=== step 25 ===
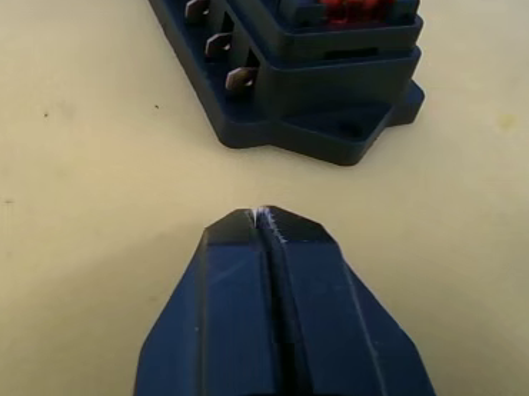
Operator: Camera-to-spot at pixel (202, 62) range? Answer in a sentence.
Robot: Looking through the camera, the spot at pixel (202, 62) is about 134 mm away.
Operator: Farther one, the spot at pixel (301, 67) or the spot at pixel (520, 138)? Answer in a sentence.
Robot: Ranking the spot at pixel (301, 67) and the spot at pixel (520, 138) by depth, the farther comes out as the spot at pixel (520, 138).
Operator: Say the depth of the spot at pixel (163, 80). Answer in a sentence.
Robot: From where the picture was taken, the spot at pixel (163, 80) is about 141 mm away.
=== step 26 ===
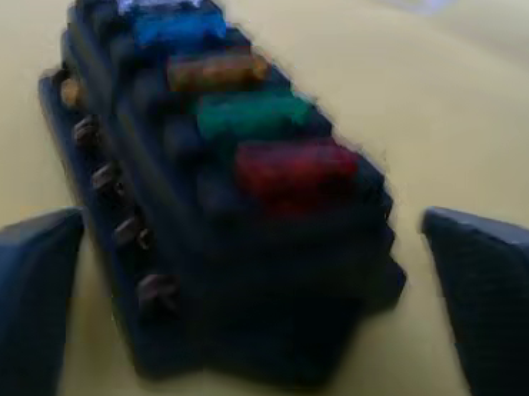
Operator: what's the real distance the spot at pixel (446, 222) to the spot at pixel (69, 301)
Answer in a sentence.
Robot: The real-world distance between the spot at pixel (446, 222) and the spot at pixel (69, 301) is approximately 64 mm.
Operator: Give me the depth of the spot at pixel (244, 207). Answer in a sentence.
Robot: Relative to the camera, the spot at pixel (244, 207) sits at a depth of 86 mm.
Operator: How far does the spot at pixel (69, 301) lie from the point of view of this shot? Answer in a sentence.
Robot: Seen from the camera, the spot at pixel (69, 301) lies at a depth of 91 mm.
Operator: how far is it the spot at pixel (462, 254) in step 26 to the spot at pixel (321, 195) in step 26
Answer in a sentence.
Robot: The spot at pixel (321, 195) in step 26 lies at a distance from the spot at pixel (462, 254) in step 26 of about 23 mm.
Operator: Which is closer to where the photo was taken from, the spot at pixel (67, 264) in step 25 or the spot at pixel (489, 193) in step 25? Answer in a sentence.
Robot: Depth-wise, of the spot at pixel (67, 264) in step 25 and the spot at pixel (489, 193) in step 25, the nearer is the spot at pixel (67, 264) in step 25.
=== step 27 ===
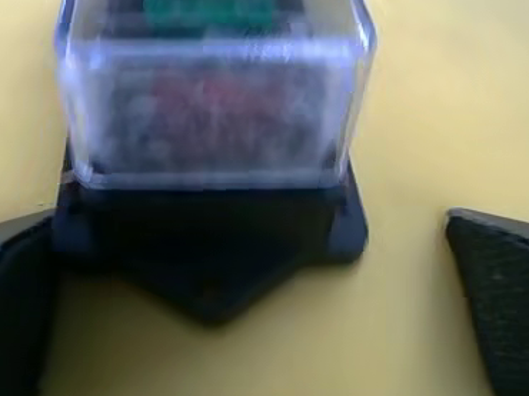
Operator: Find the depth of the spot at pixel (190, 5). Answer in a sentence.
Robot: From the look of it, the spot at pixel (190, 5) is 85 mm from the camera.
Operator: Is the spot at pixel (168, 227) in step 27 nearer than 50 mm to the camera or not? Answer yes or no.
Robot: No.
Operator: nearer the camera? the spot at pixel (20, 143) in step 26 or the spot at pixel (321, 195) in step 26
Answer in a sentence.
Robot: From the camera's viewpoint, the closer of the spot at pixel (20, 143) in step 26 and the spot at pixel (321, 195) in step 26 is the spot at pixel (321, 195) in step 26.
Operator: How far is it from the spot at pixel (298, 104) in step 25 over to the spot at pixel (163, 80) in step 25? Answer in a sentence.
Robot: The actual distance between the spot at pixel (298, 104) in step 25 and the spot at pixel (163, 80) in step 25 is close to 39 mm.
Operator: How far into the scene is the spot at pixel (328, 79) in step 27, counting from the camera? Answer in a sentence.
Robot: The depth at the spot at pixel (328, 79) in step 27 is 78 mm.
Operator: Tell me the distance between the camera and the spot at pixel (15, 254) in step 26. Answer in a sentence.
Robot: The distance from the camera to the spot at pixel (15, 254) in step 26 is 71 mm.
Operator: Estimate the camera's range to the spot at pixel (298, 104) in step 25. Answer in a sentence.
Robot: Looking through the camera, the spot at pixel (298, 104) in step 25 is about 123 mm away.
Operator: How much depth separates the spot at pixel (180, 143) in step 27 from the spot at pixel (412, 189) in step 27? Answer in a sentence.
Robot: The front-to-back separation from the spot at pixel (180, 143) in step 27 back to the spot at pixel (412, 189) in step 27 is 33 mm.
